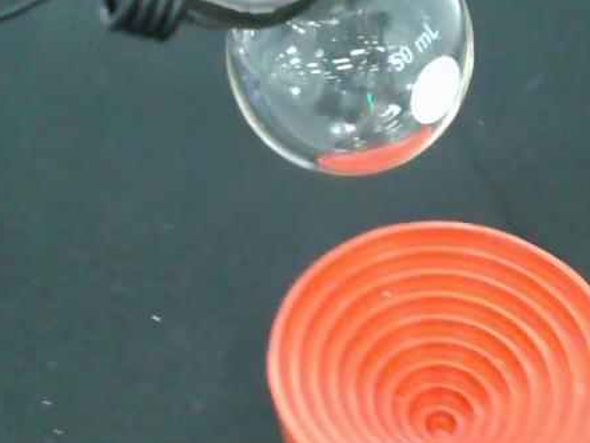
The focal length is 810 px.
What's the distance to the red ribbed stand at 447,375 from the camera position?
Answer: 24.2 cm
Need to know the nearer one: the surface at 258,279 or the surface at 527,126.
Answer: the surface at 258,279
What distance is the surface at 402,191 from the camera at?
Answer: 34.2 cm
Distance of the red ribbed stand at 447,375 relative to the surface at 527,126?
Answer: 16.3 cm
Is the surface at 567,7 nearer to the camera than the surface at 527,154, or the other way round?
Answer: the surface at 527,154
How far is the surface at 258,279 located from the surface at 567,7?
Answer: 24.0 cm
